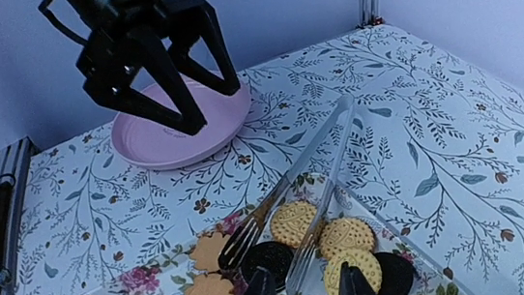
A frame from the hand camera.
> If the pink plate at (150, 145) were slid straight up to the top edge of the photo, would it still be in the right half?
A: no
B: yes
A
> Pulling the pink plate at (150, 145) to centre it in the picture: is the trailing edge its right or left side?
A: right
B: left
B
